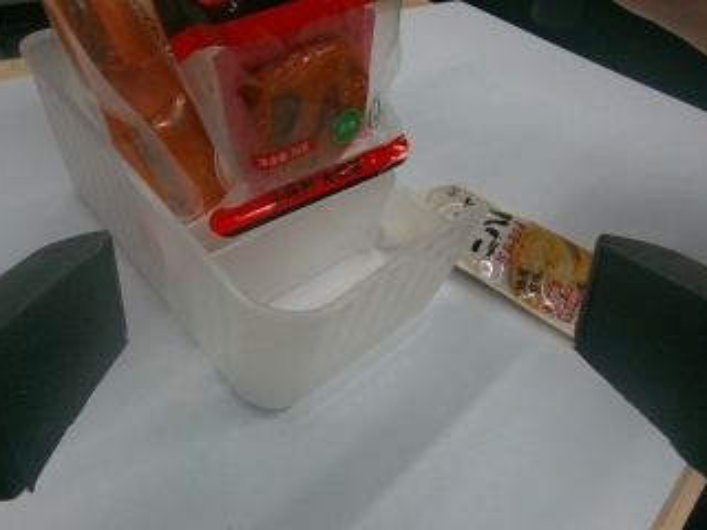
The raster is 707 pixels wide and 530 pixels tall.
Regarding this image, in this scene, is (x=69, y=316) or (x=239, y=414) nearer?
(x=69, y=316)

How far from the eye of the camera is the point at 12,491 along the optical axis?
2.36 inches

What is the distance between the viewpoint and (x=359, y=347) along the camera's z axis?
0.760 ft

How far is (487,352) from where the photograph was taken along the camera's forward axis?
27.6cm

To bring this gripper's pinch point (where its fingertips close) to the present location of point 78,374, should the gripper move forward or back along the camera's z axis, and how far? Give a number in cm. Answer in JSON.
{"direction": "back", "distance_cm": 3.4}

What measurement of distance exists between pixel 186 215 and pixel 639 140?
476 millimetres

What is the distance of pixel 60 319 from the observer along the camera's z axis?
0.07 meters

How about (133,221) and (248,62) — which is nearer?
(248,62)

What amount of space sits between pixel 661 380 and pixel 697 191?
18.43 inches

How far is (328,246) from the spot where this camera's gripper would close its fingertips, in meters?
0.17

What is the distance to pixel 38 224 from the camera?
277 millimetres

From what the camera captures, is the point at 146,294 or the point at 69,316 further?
the point at 146,294

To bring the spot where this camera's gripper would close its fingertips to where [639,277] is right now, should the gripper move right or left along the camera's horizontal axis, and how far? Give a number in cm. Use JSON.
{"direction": "right", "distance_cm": 4.3}

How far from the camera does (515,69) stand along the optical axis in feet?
1.89

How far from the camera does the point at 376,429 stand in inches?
9.07

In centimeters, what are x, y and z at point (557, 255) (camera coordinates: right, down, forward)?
(13.3, -0.7, 32.3)

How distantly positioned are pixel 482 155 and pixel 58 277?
39.9 centimetres

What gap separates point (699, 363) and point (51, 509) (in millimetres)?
216

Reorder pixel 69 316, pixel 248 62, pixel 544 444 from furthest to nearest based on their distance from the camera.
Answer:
pixel 544 444 > pixel 248 62 > pixel 69 316

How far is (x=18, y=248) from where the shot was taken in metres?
0.26

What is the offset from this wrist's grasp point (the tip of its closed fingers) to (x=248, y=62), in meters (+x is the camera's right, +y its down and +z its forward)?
(-0.033, -0.065, 0.056)

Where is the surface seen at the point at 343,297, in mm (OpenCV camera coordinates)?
(-4, 11, 164)

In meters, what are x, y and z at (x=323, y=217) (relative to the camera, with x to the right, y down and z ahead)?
(-0.016, -0.025, 0.249)

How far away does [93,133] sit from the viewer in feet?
0.65

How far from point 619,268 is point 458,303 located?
0.745ft

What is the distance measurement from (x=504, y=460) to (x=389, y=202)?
149 mm

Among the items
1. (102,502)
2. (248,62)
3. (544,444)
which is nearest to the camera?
(248,62)
